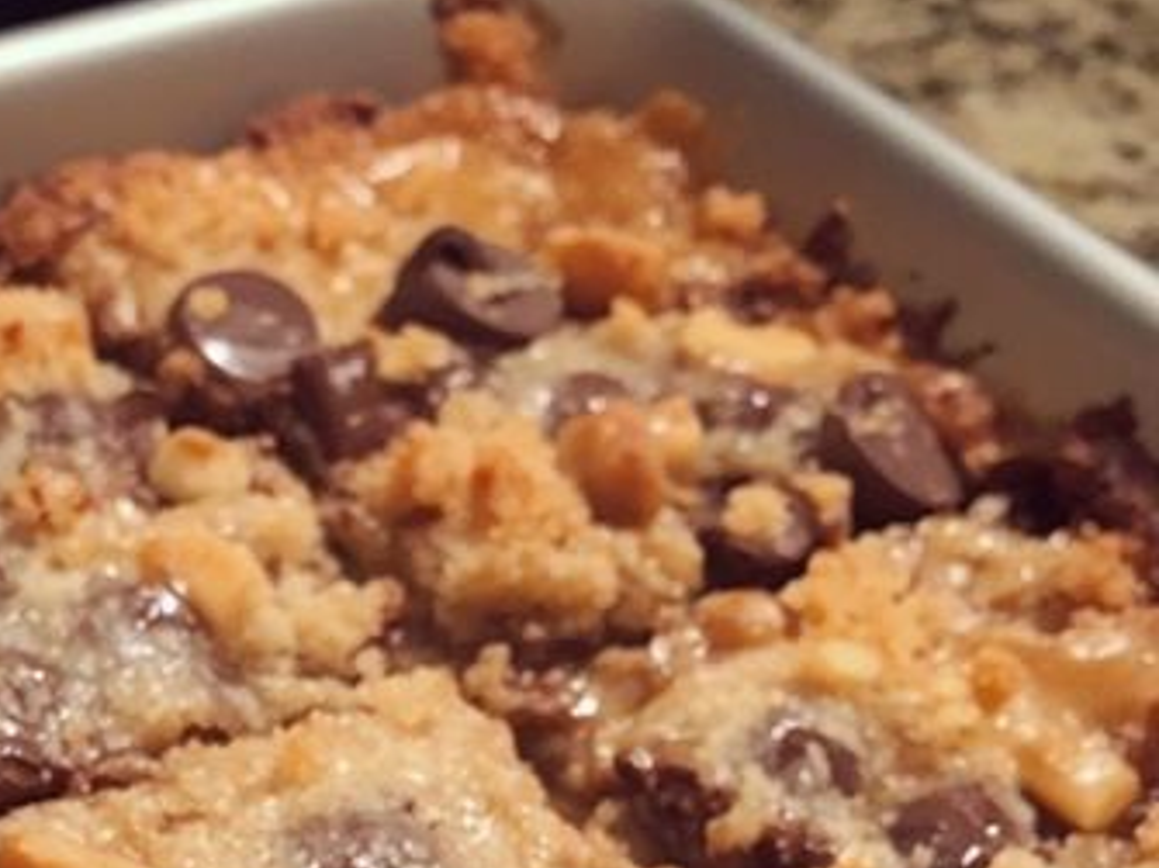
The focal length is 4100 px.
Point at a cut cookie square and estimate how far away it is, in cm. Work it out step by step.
Pixel: (513, 344)
Edges: (15, 191), (977, 475)
Size in pixels = √((977 − 15)² + (475 − 191)²) = 1003 px
Actual size ≈ 5.8 cm
Depth = focal length × actual size ÷ size in pixels = 4100 × 5.8 ÷ 1003 = 23.7 cm
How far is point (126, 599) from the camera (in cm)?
22.2
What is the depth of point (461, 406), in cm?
23.2
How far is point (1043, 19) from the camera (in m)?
0.290
